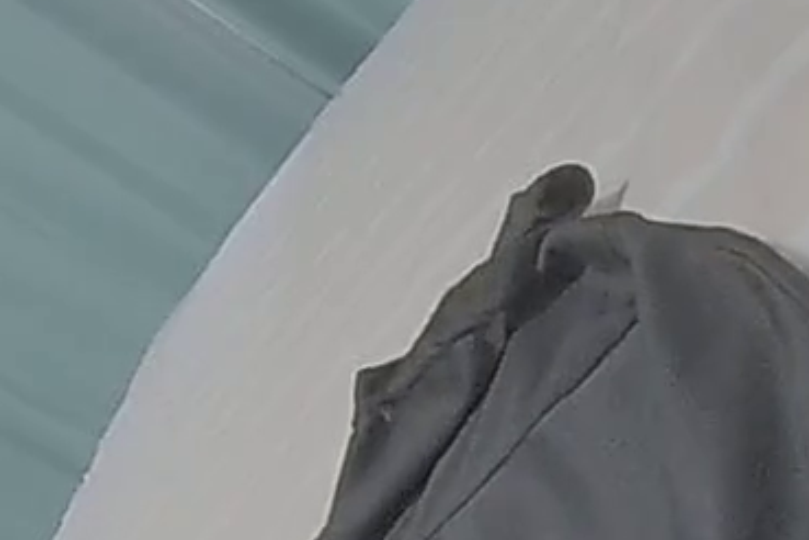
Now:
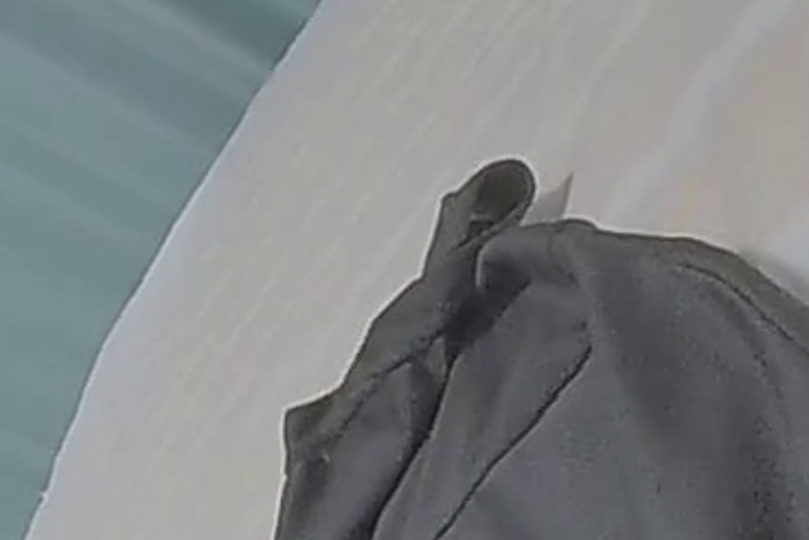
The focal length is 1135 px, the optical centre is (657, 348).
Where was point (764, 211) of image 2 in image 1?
[789, 208]
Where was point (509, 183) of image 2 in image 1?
[572, 185]
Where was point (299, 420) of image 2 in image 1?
[368, 380]
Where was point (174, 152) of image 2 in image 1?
[236, 159]
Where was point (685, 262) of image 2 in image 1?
[720, 245]
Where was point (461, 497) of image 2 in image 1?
[513, 442]
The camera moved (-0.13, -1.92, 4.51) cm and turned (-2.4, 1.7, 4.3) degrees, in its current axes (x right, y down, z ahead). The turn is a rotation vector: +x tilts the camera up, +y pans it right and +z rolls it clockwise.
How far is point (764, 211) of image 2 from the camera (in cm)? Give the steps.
In image 1: (789, 208)
Lens distortion: small
Corrected for the turn = (789, 208) rotated by (2.4, -1.7, -4.3) degrees = (743, 152)
Shift in y = 152 − 211 = -59 px
Pixels from centre = 152 − 348 = -196 px
Depth = (focal length × move down − pixels from centre × move ahead) / shift = (1135 × (-1.92) − (-196) × 4.51) / (-59) = (-2179.2 − (-883.96)) / (-59) = -1295.24 / (-59) = 22.0 cm
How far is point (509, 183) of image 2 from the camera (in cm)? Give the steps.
In image 1: (572, 185)
Lens distortion: small
Corrected for the turn = (572, 185) rotated by (2.4, -1.7, -4.3) degrees = (523, 144)
Shift in y = 144 − 183 = -39 px
Pixels from centre = 144 − 348 = -204 px
Depth = (focal length × move down − pixels from centre × move ahead) / shift = (1135 × (-1.92) − (-204) × 4.51) / (-39) = (-2179.2 − (-920.04)) / (-39) = -1259.16 / (-39) = 32.3 cm
